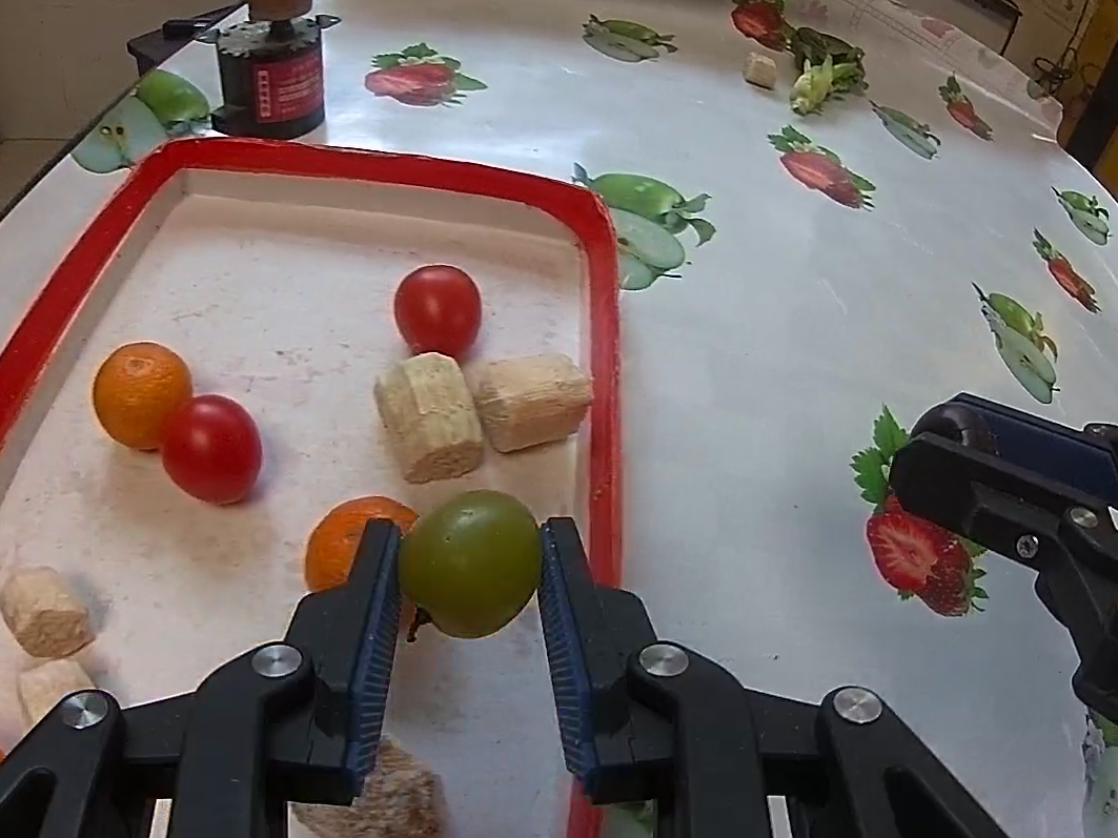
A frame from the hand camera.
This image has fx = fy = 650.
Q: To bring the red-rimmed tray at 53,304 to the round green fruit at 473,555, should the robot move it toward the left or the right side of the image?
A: right
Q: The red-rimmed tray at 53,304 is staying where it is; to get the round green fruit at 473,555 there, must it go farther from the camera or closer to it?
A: farther
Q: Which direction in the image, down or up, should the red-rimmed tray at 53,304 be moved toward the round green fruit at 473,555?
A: down
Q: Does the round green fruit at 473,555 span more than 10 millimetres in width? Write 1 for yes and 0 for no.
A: 1
